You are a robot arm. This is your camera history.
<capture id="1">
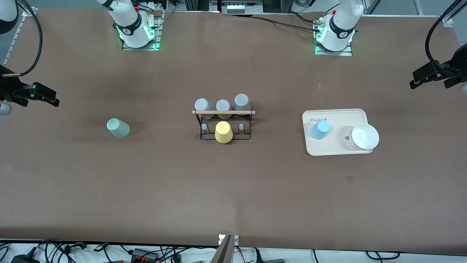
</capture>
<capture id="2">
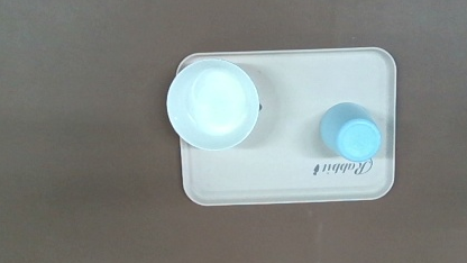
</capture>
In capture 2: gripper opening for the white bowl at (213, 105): 12 cm
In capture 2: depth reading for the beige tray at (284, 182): 63 cm
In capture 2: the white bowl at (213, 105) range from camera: 60 cm
